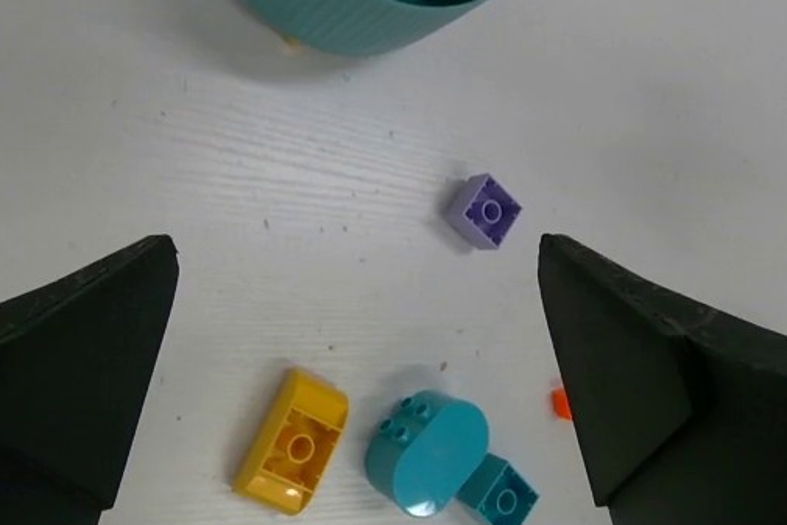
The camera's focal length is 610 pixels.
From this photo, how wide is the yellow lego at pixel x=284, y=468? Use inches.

1.4 inches

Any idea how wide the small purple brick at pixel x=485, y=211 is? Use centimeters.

3.5 centimeters

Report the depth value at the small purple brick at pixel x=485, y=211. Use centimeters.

36.2 centimeters

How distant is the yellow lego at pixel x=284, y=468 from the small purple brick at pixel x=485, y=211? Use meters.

0.177 meters

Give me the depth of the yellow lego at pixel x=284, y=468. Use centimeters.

28.7 centimeters

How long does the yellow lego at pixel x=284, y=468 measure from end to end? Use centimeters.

6.0 centimeters

